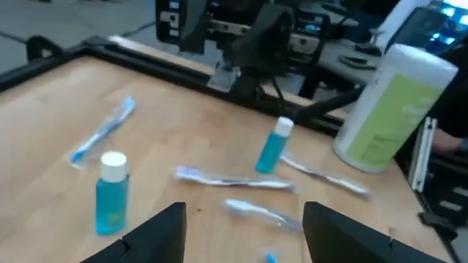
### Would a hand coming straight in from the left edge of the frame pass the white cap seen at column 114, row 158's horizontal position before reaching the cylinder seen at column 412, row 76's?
yes

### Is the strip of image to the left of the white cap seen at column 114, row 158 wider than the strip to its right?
no

